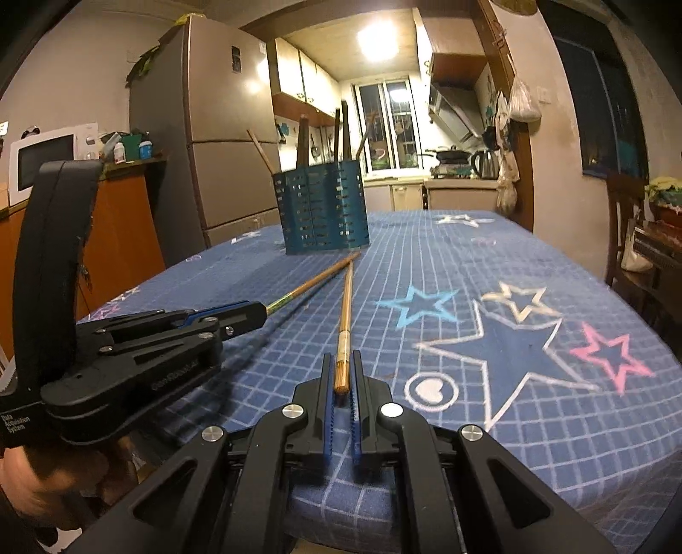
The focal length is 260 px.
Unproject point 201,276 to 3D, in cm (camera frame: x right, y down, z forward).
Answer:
(-23.3, -2.4, 40.1)

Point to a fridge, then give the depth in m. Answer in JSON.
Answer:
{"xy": [222, 141], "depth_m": 0.860}

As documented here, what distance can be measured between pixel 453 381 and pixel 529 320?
0.295ft

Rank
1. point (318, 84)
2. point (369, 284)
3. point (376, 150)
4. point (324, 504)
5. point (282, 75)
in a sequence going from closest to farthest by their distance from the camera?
point (324, 504) → point (369, 284) → point (282, 75) → point (318, 84) → point (376, 150)

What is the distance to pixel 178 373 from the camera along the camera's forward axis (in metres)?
0.084

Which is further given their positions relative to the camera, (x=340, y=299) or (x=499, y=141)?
(x=499, y=141)

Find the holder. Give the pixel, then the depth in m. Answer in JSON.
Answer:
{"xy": [324, 213], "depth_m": 0.382}

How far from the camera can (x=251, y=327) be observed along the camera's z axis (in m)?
0.160

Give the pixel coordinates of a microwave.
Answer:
[47, 158]

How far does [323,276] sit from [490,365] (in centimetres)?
19.5

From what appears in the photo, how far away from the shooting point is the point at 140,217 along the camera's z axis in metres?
0.789

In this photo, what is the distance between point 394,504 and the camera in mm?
70

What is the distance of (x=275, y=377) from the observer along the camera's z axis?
15.0 cm

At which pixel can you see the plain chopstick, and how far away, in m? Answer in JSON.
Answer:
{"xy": [345, 298], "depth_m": 0.219}

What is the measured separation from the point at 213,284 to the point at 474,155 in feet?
5.522

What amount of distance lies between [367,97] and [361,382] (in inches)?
149.63

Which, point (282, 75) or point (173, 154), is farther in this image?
point (282, 75)

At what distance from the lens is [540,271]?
0.746ft

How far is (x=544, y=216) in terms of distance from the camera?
1013 mm

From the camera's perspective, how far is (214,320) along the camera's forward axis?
12.9 centimetres

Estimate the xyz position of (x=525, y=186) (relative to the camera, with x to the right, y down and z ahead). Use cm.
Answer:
(94.7, -53.1, 102.0)
